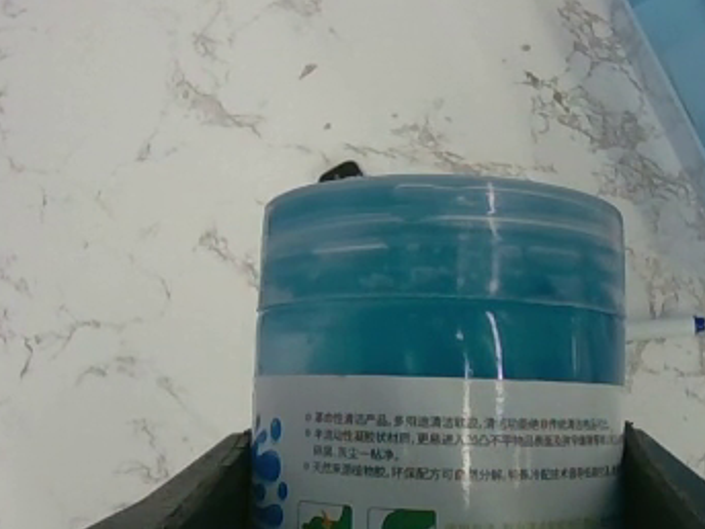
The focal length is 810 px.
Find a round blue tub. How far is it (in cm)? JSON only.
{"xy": [437, 365], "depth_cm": 11.1}
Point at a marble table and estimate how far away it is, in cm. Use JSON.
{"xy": [89, 201], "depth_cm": 48.3}
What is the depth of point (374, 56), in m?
0.455
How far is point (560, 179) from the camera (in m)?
0.420
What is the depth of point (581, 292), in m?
0.120
